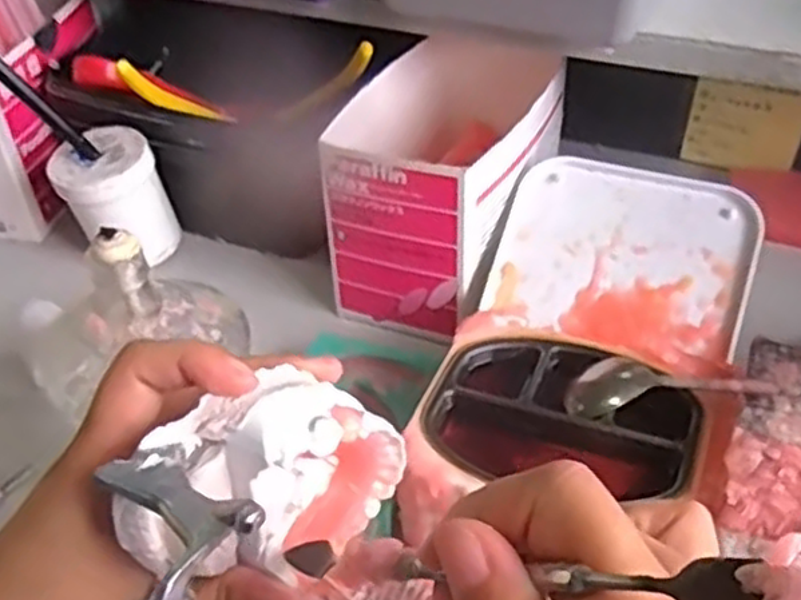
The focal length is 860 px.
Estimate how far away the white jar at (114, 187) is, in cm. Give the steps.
Edge pixels: (87, 130), (155, 267)
Physical size: about 8.8 cm
Size in the image = sqrt((155 - 87)^2 + (267 - 130)^2) = 153 px
Depth = focal length * physical size / size in the image = 860 * 8.8 / 153 = 49.5 cm
